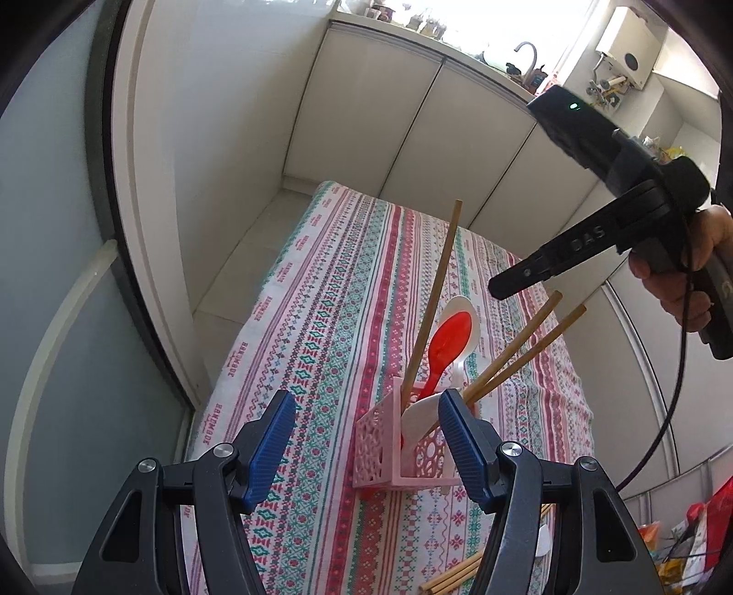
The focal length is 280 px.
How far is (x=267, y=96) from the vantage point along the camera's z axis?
512 mm

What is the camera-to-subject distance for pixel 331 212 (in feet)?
1.59

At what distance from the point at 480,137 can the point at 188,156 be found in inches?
36.61

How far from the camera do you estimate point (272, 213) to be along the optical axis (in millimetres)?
943

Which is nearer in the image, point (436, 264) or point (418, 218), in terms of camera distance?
point (436, 264)

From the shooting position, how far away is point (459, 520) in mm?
239

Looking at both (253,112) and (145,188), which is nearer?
(145,188)

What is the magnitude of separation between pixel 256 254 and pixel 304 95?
1.991 feet

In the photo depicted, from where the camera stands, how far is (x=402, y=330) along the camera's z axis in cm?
38.1

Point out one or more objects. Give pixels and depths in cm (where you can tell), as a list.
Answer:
- red spoon [449, 341]: 19.2 cm
- pink perforated utensil holder [394, 449]: 16.6 cm
- patterned tablecloth [330, 293]: 37.0 cm
- dark glass door [55, 275]

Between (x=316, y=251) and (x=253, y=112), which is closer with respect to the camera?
(x=316, y=251)

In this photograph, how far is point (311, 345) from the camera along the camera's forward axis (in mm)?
306

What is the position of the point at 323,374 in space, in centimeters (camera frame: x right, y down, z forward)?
(-4.7, 5.6, 29.3)

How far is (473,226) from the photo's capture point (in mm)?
1109

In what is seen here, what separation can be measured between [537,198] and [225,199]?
1.14 metres

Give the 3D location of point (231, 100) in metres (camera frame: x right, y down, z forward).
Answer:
(-0.266, -0.431, 0.374)

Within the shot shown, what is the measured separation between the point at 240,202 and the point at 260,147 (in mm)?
173

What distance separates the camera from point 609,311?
0.72 m
